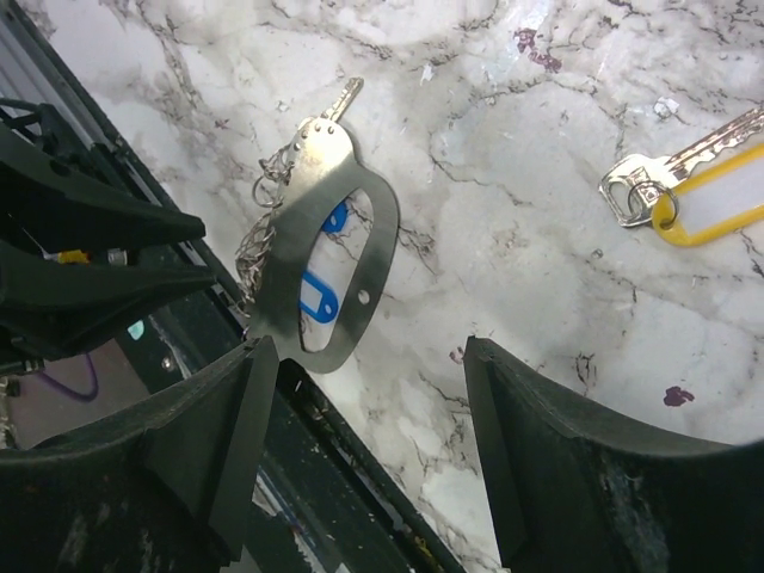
If the blue-tagged key at [322, 310] were packed so it is in the same image column as the yellow key at [718, 202], would that mean pushing it right?
Yes
In the camera's view, which way, right or left, should the yellow key at [718, 202] be pushed to move it toward the gripper?
Left
Which of the blue-tagged key at [322, 310] or the yellow key at [718, 202] survives longer if the picture is cropped upward from its bottom?
The yellow key
If the yellow key at [718, 202] gets picked up only if it is not closer to the camera than the blue-tagged key at [322, 310], does the yellow key at [718, 202] get picked up?
No
